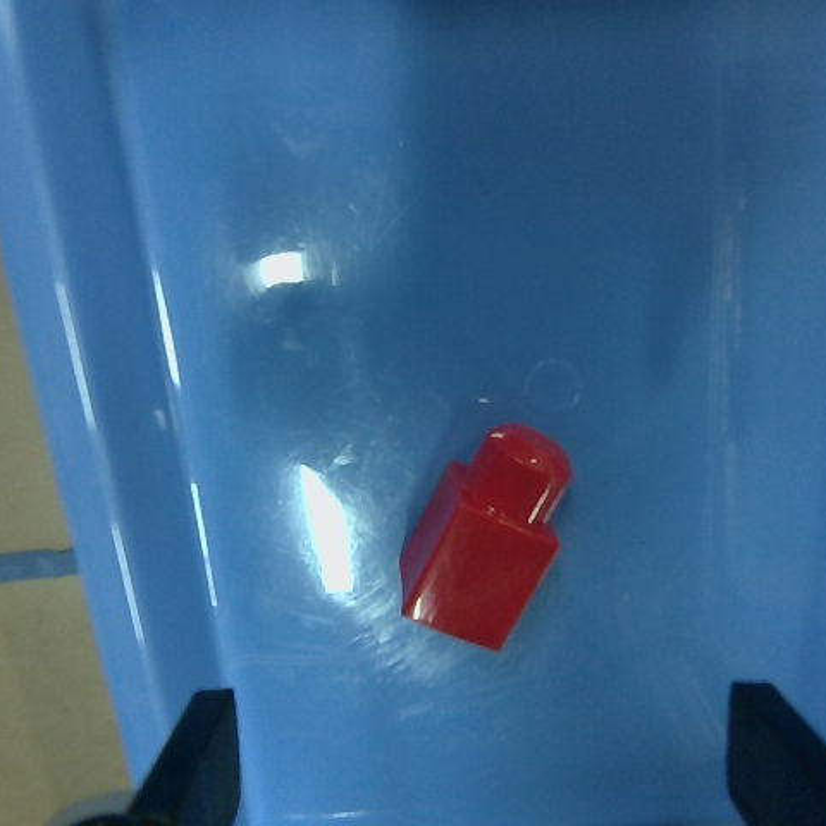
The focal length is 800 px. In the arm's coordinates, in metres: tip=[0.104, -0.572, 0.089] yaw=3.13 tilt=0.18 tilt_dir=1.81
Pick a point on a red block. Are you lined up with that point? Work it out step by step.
Red block: at (477, 558)
Spot straight below the gripper: (454, 577)
Offset right in the picture ≈ 0.007 m
Offset up in the picture ≈ 0.005 m
Picture right, in the arm's axes = (cos(yaw), sin(yaw)) = (cos(3.13), sin(3.13)) = (-1.000, 0.012)
Picture up, in the arm's axes = (-sin(yaw), cos(yaw)) = (-0.012, -1.000)
Move = offset right × picture right + offset up × picture up = 0.007 × (-1.000, 0.012) + 0.005 × (-0.012, -1.000) = (-0.007, -0.005) m
New position = tip + move = (0.104, -0.572) + (-0.007, -0.005) = (0.097, -0.577) m
Length of the move = √((-0.007)² + (-0.005)²) = 0.009 m
Lined up (within 0.02 m)? 0.009 < 0.02, so yes
